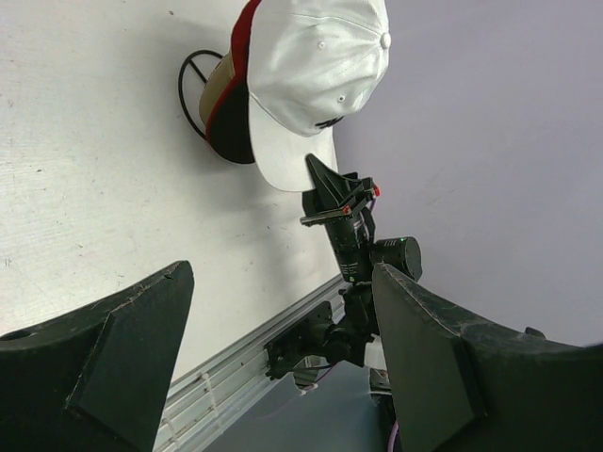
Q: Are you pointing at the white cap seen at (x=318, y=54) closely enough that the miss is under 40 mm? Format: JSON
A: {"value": false}
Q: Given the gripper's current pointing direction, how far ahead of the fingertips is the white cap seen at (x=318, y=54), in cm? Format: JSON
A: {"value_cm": 29.2}
